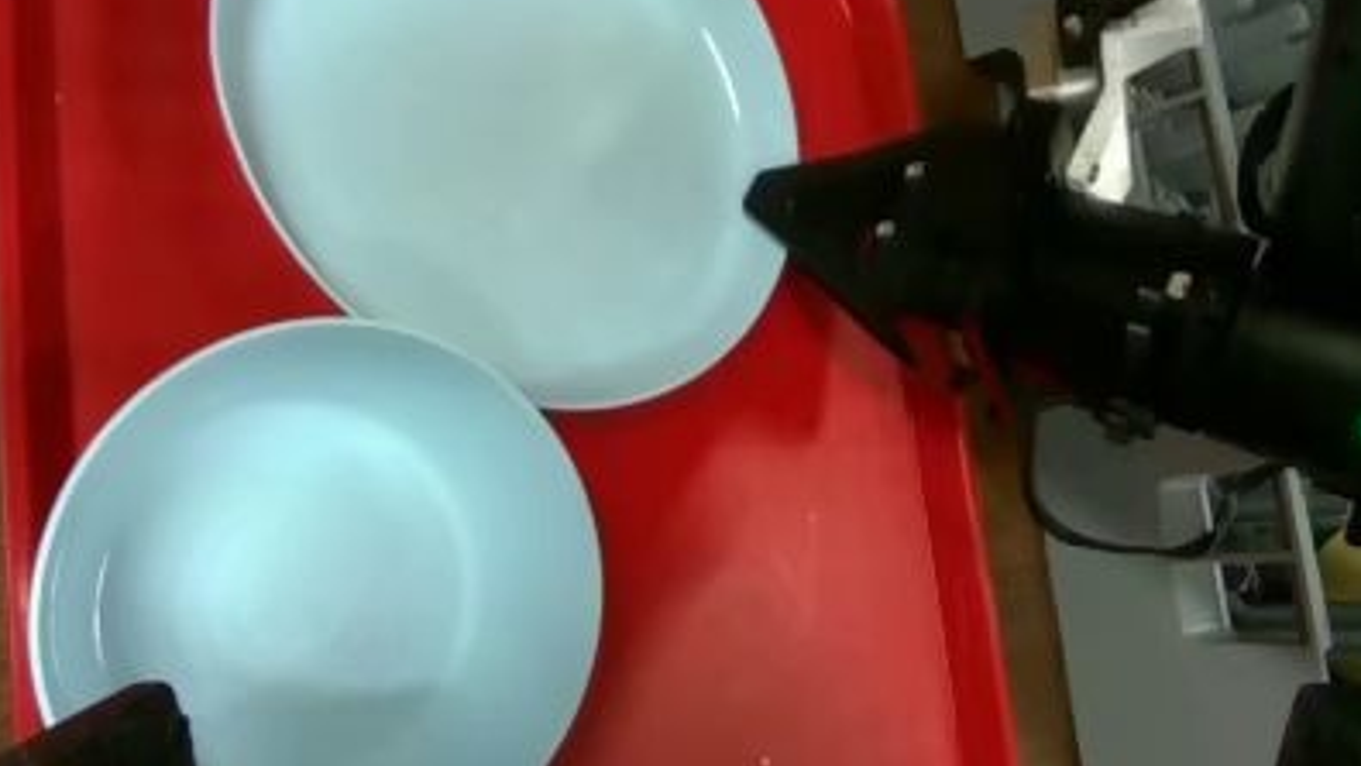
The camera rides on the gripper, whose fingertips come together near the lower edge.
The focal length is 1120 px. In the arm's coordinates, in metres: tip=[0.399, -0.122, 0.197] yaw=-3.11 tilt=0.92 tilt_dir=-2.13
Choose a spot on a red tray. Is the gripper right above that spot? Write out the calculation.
Red tray: pixel (843, 582)
Where the gripper would land: (207, 679)
Gap right in the image ≈ 0.198 m
Gap up in the image ≈ 0.031 m
Image right, in the arm's axes = (cos(yaw), sin(yaw)) = (cos(-3.11), sin(-3.11)) = (-1.000, -0.032)
Image up, in the arm's axes = (-sin(yaw), cos(yaw)) = (0.032, -1.000)
Move = gap right × image right + gap up × image up = 0.198 × (-1.000, -0.032) + 0.031 × (0.032, -1.000) = (-0.197, -0.037) m
New position = tip + move = (0.399, -0.122) + (-0.197, -0.037) = (0.202, -0.159) m
Distance to move = √((-0.197)² + (-0.037)²) = 0.200 m
Lined up (within 0.02 m)? 0.200 ≥ 0.02, so no
